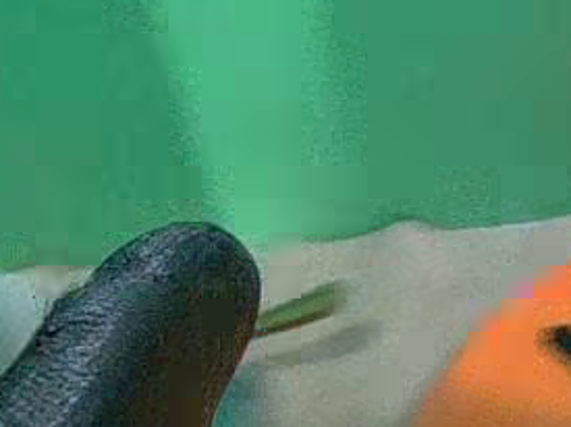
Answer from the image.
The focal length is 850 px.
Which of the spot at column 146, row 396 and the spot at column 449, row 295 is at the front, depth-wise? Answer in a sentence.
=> It's the spot at column 146, row 396.
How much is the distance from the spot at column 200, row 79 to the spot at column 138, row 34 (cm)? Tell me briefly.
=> Around 3.8 centimetres.
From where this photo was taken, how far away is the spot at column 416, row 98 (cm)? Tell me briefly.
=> Maybe 43.9 centimetres.
